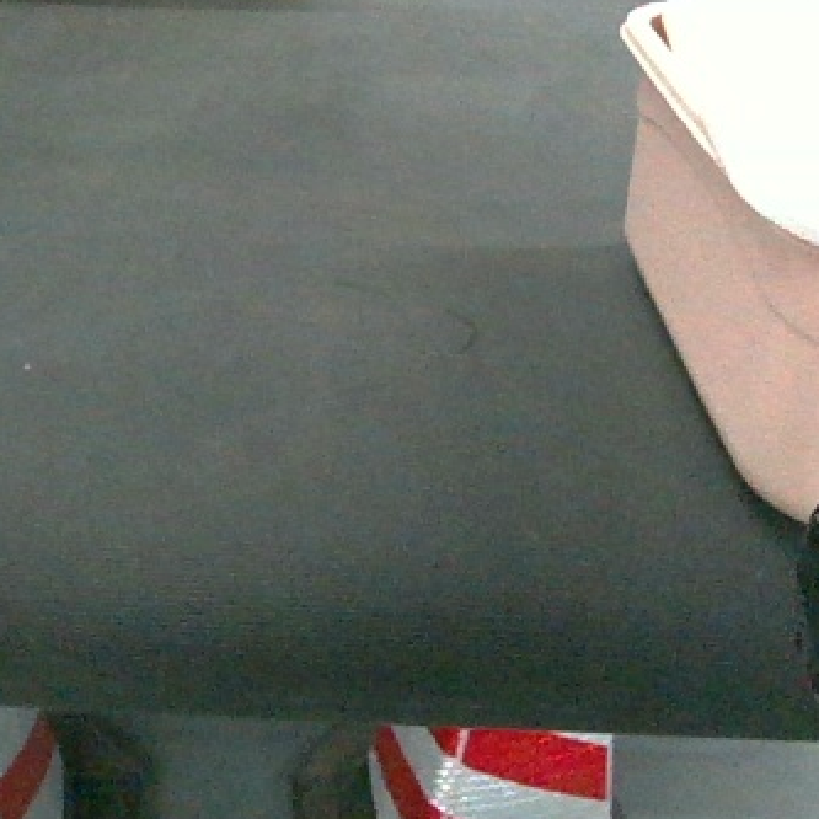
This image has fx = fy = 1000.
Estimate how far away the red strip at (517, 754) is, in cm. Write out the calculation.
Actual size ≈ 15.7 cm
Edge pixels: (435, 736), (605, 773)
Size in the image = √((605 − 435)² + (773 − 736)²) = 174 px
Distance = focal length × actual size ÷ size in the image = 1000 × 15.7 ÷ 174 = 90.2 cm
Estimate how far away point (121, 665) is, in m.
0.395
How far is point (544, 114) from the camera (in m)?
0.870
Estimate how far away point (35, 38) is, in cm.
106.2
